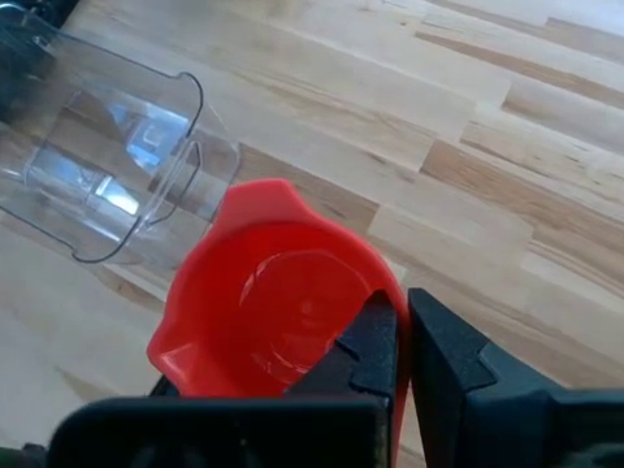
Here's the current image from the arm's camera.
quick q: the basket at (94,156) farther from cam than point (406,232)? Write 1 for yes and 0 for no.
1
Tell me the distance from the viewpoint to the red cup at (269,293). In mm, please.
128
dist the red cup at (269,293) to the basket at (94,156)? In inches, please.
17.3
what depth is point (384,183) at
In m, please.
0.402
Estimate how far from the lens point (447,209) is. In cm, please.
38.0
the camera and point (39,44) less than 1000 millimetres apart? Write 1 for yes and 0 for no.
1
